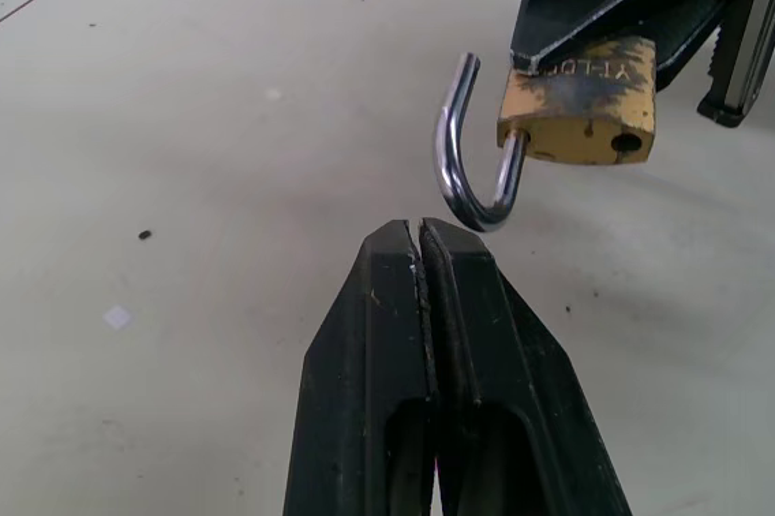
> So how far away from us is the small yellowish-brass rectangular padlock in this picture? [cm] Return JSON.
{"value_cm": 8.7}
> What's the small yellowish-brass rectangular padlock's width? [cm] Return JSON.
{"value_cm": 2.4}
